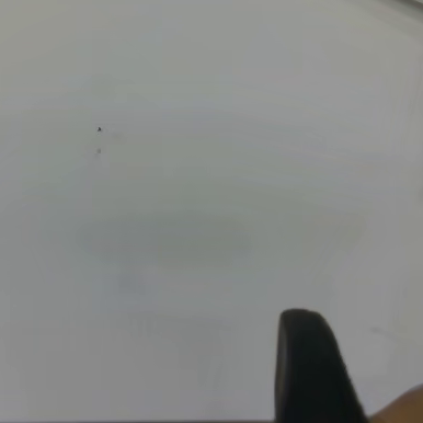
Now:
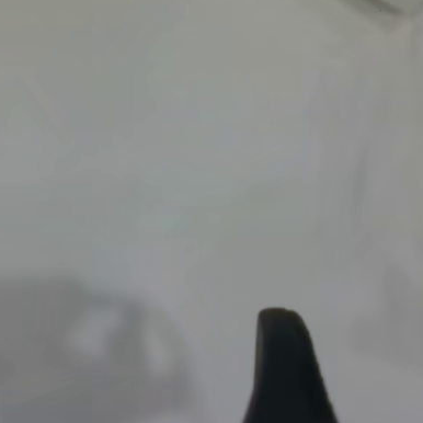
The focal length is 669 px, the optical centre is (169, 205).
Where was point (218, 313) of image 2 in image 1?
[326, 256]
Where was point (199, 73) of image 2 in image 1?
[313, 71]
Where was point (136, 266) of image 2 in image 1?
[252, 213]
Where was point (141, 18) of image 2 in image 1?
[266, 32]
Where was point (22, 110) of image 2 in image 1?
[166, 93]
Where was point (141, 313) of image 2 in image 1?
[255, 251]
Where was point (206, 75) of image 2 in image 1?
[319, 72]
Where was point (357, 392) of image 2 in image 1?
out of view
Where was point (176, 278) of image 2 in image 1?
[288, 225]
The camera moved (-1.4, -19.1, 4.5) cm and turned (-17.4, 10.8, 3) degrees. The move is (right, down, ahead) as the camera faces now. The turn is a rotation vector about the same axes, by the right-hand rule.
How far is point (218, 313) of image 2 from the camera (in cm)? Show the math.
Same point in image 1: (326, 256)
Lens distortion: small
Corrected for the turn = (326, 256) rotated by (17.4, -10.8, -3) degrees = (196, 46)
Parallax in y = 46 − 313 = -267 px
Pixels from centre = 46 − 205 = -159 px
Depth = (focal length × move down − pixels from centre × move ahead) ÷ parallax = (669 × (-19.1) − (-159) × 4.5) ÷ (-267) = (-12777.9 − (-715.5)) ÷ (-267) = -12062.4 ÷ (-267) = 45.2 cm
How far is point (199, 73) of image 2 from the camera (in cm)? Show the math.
Same point in image 1: (313, 71)
Lens distortion: small
Corrected for the turn = (313, 71) rotated by (17.4, -10.8, -3) degrees = (179, -161)
Parallax in y = -161 − 73 = -234 px
Pixels from centre = -161 − 205 = -366 px
Depth = (focal length × move down − pixels from centre × move ahead) ÷ parallax = (669 × (-19.1) − (-366) × 4.5) ÷ (-234) = (-12777.9 − (-1647)) ÷ (-234) = -11130.9 ÷ (-234) = 47.6 cm
